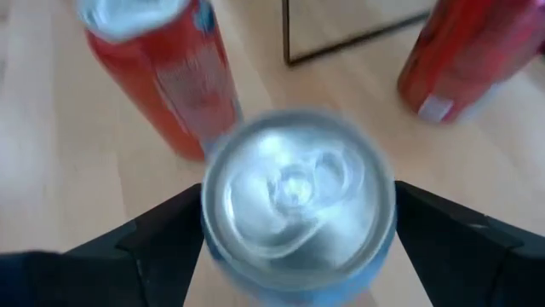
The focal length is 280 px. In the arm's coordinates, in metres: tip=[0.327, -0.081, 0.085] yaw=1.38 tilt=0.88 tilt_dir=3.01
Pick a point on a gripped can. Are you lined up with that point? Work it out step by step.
Gripped can: at (300, 195)
Going straight down, the gripper lands at: (299, 200)
Error right in the picture ≈ 0.000 m
Error up in the picture ≈ -0.005 m
Picture right, in the arm's axes = (cos(yaw), sin(yaw)) = (cos(1.38), sin(1.38)) = (0.190, 0.982)
Picture up, in the arm's axes = (-sin(yaw), cos(yaw)) = (-0.982, 0.190)
Move = error right · picture right + error up · picture up = 0.000 · (0.190, 0.982) + (-0.005) · (-0.982, 0.190) = (0.005, -0.001) m
New position = tip + move = (0.327, -0.081) + (0.005, -0.001) = (0.332, -0.082) m
Length of the move = √(0.005² + (-0.001)²) = 0.005 m
Lined up (within 0.02 m)? 0.005 < 0.02, so yes
